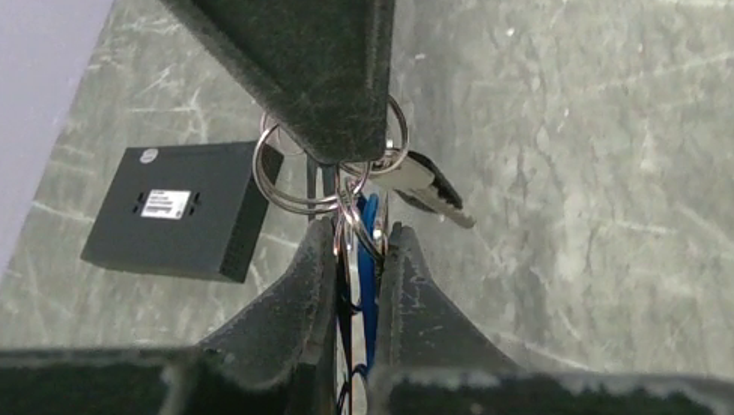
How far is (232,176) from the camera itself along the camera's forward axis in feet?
1.54

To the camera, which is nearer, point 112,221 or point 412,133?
point 412,133

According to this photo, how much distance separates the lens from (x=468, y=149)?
40.1cm

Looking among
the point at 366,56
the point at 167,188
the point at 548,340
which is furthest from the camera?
the point at 167,188

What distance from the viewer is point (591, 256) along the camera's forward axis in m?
0.33

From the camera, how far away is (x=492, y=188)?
38.1cm

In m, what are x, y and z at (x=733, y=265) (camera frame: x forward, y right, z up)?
(0.296, 0.171, -0.027)

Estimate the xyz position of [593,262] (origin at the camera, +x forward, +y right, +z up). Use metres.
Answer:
(0.332, 0.117, -0.028)

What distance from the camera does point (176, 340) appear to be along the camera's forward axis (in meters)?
0.47

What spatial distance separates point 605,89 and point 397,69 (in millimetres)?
154

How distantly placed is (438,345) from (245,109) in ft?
1.57

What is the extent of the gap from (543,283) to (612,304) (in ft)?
0.12

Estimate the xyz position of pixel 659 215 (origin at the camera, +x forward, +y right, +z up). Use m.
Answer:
(0.322, 0.148, -0.004)

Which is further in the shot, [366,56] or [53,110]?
[53,110]

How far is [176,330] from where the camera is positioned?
47.4cm

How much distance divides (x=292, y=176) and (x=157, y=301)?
140mm

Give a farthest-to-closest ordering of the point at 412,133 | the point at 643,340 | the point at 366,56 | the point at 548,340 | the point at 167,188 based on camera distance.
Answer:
1. the point at 167,188
2. the point at 412,133
3. the point at 548,340
4. the point at 643,340
5. the point at 366,56

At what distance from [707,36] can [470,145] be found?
0.15 m

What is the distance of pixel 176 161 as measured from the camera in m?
0.51

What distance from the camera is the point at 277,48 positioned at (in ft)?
0.34

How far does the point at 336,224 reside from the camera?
0.446 ft

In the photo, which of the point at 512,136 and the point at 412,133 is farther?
the point at 412,133

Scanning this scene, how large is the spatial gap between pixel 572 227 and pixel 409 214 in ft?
0.34
